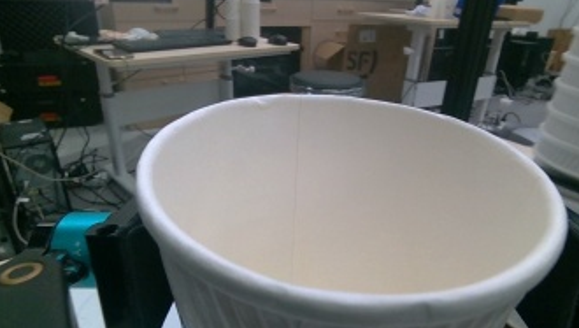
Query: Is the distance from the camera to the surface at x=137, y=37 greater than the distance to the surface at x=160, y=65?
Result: yes
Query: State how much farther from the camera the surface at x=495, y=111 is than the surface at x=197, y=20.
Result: approximately 0.62 metres
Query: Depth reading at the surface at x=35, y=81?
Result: approximately 2.33 metres
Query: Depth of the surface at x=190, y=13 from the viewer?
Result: approximately 2.32 metres
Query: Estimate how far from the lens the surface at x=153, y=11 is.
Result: approximately 2.22 metres
